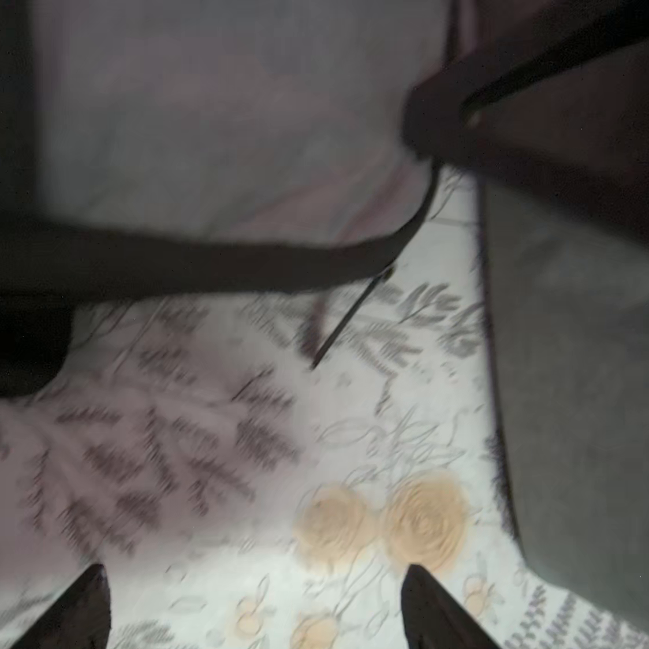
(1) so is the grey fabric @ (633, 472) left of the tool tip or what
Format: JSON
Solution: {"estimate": false}
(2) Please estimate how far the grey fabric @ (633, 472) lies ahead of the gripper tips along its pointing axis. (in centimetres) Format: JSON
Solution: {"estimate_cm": 2.3}
